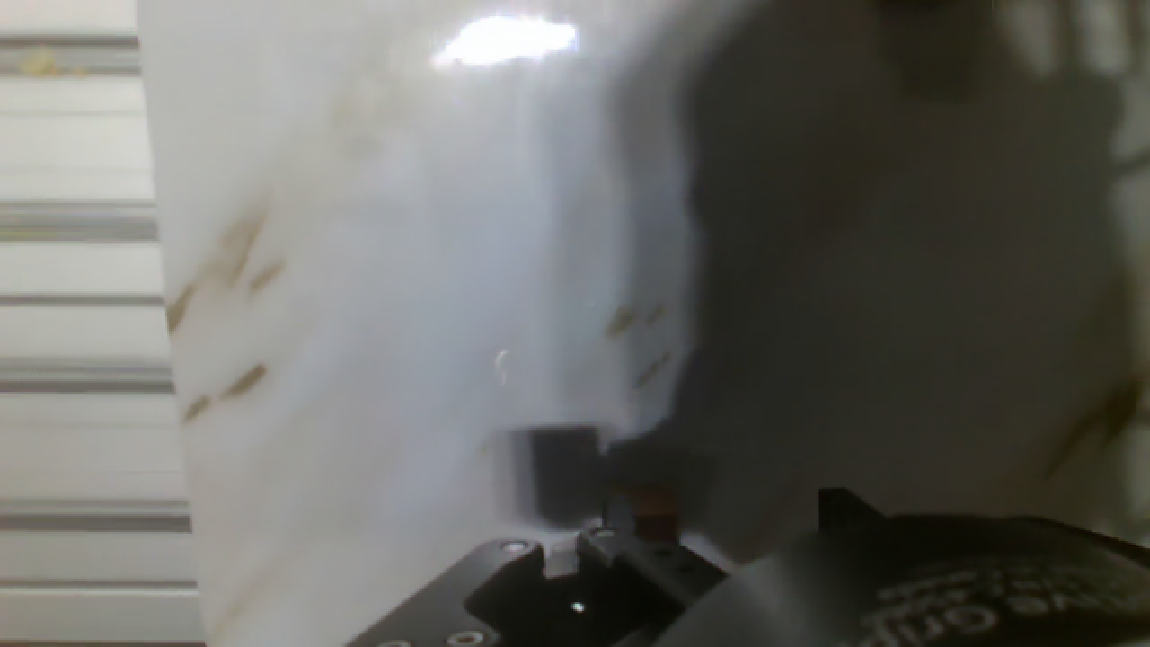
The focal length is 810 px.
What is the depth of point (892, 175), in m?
0.218
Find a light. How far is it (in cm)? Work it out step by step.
Location: (500, 38)
Edge pixels: (451, 41), (575, 41)
Size in the image = 575 - 451 = 124 px
True size: about 3.2 cm
Distance from the camera = focal length * true size / size in the image = 810 * 3.2 / 124 = 20.9 cm
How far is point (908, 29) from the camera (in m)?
0.210
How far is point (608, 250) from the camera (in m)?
0.223
